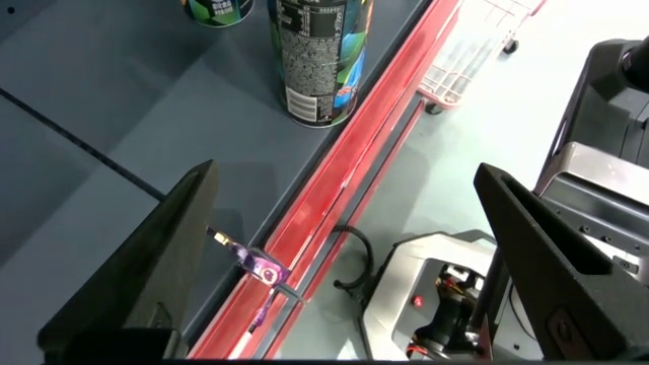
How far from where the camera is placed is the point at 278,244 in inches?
10.00

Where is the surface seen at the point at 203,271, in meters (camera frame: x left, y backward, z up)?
(0.084, -0.235, -0.059)

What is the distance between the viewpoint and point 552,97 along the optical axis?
59.28 inches

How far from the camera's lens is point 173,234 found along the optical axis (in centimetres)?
8.5

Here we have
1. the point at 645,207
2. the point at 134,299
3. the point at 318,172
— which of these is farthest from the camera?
the point at 645,207

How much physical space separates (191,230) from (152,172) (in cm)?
19.4

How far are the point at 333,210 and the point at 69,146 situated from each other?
0.223 metres

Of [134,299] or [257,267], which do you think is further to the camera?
[257,267]

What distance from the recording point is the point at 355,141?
29.5 cm

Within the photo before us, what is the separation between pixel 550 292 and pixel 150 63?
13.05 inches

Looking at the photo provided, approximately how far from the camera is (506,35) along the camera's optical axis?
1.445 metres

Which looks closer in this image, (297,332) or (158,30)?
(158,30)

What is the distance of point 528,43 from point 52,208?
1944 millimetres

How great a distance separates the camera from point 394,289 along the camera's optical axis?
37.54 inches

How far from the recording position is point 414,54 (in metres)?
0.330

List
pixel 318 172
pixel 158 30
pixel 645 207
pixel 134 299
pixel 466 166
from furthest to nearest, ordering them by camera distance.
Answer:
pixel 466 166
pixel 645 207
pixel 158 30
pixel 318 172
pixel 134 299

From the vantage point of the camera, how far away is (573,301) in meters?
0.079

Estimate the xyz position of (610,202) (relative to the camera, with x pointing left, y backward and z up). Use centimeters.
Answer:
(-35.4, -40.2, -1.7)

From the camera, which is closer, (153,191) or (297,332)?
(153,191)

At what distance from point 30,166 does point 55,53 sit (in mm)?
111

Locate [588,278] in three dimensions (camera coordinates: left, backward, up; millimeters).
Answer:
(-64, -79, -22)

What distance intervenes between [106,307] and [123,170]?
0.229 m

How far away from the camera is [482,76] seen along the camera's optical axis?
1.509m
